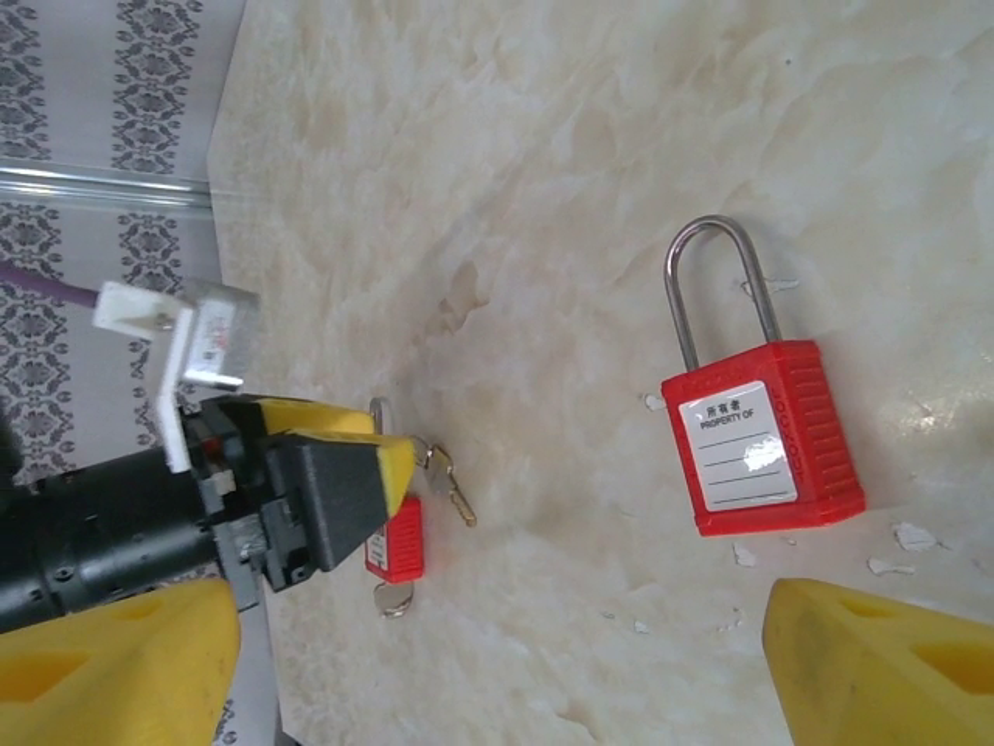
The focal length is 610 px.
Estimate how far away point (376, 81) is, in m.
0.363
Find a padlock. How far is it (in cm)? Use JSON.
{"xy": [757, 428], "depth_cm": 15.2}
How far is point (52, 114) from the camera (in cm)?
67.6
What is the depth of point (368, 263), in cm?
38.8
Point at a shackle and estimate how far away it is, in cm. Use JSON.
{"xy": [722, 224], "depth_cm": 17.2}
